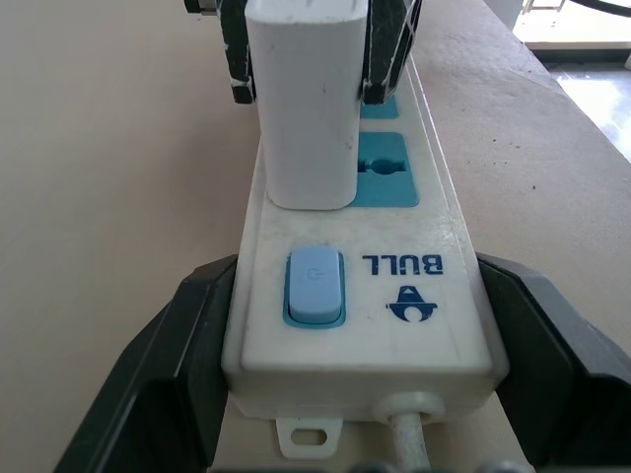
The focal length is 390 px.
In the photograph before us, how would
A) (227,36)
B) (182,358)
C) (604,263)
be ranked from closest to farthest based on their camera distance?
1. (182,358)
2. (227,36)
3. (604,263)

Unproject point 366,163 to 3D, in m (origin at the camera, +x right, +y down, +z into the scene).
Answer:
(0.015, -0.022, 0.115)

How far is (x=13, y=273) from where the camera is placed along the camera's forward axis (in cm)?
12.5

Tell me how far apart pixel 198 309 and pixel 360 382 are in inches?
1.39

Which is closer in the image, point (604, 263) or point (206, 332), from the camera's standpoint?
point (206, 332)

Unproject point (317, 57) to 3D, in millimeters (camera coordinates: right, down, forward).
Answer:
(0, -34, 73)

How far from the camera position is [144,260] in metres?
0.128

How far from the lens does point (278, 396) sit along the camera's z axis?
0.083 meters

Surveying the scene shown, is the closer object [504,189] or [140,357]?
[140,357]

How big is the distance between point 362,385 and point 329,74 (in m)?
0.063

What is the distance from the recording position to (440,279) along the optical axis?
89mm

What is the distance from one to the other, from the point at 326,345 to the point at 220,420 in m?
0.025

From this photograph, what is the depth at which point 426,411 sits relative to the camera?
79 mm

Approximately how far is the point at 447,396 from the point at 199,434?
5.0 cm

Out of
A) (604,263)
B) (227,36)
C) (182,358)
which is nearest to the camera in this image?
(182,358)

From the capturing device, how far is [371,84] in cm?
8.0

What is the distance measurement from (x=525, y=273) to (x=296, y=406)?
57mm

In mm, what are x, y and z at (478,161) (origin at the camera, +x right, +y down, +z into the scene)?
(72, -34, 170)

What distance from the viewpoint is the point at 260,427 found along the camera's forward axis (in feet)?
0.311

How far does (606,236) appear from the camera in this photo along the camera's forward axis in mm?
143

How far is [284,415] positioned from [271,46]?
7.9 cm

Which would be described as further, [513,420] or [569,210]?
[569,210]

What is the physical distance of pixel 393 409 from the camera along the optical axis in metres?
0.079
